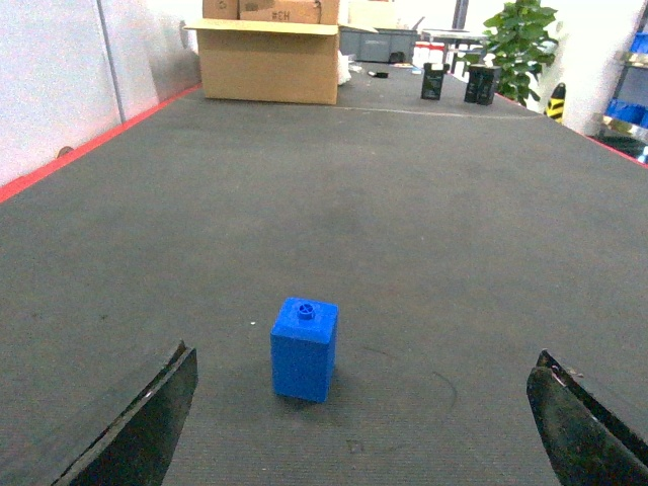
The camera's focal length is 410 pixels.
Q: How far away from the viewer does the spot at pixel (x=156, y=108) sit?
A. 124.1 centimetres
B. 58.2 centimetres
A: A. 124.1 centimetres
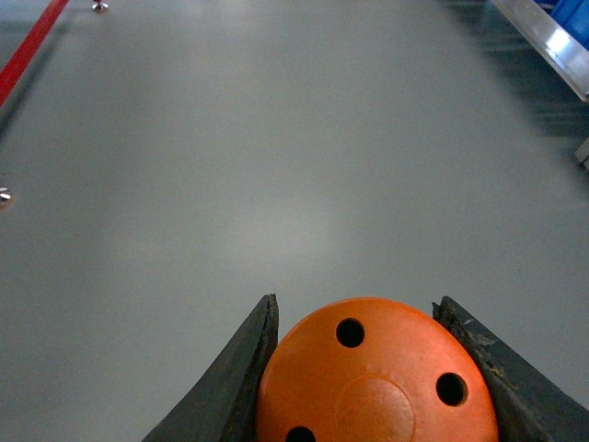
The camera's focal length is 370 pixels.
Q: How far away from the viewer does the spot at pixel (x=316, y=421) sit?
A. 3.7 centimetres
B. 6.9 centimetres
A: B. 6.9 centimetres
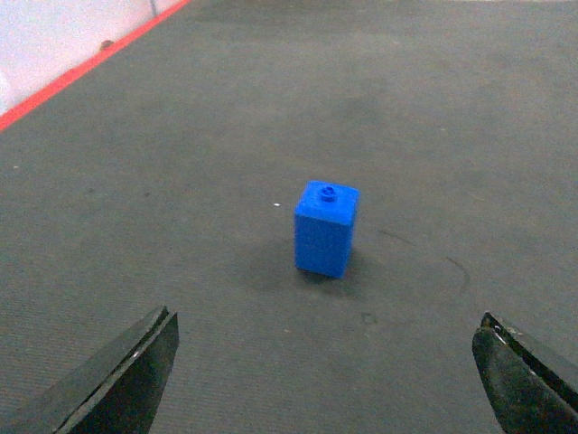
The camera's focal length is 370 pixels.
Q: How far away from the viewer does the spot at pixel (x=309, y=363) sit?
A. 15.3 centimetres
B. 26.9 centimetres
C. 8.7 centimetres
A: B. 26.9 centimetres
